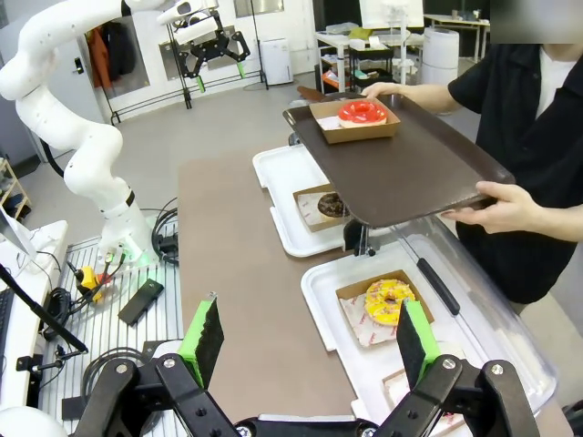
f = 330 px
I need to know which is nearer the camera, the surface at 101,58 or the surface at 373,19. The surface at 373,19.
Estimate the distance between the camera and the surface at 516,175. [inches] 18.9 inches.
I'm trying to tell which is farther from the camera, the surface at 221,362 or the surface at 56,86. The surface at 56,86.
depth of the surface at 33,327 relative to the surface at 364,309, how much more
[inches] 5.0 inches.
